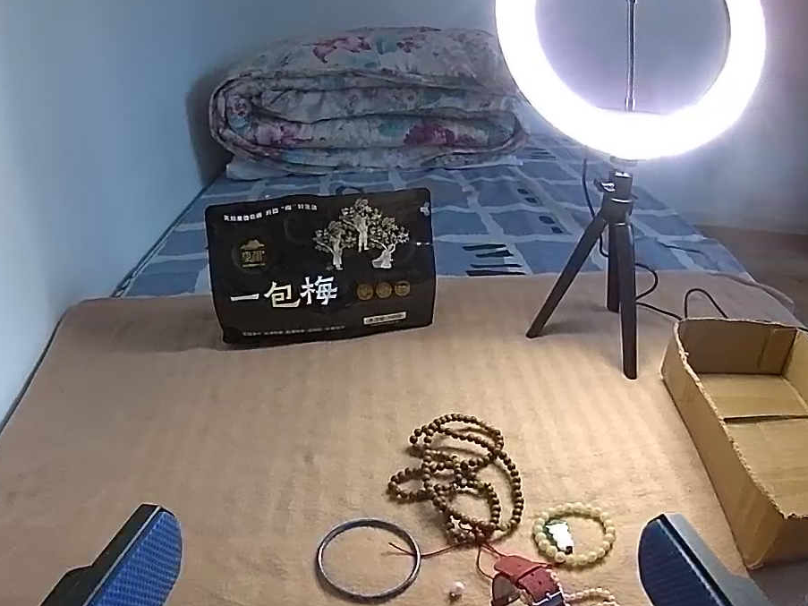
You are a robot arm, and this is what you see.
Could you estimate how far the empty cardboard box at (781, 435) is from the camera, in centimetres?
43.3 cm
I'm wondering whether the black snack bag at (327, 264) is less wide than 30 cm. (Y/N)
Y
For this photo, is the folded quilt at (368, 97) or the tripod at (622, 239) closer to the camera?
The tripod
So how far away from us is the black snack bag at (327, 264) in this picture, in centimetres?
56.6 cm
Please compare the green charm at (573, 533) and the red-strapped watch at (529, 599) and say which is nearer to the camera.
The red-strapped watch
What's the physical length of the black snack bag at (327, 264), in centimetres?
23.9 cm
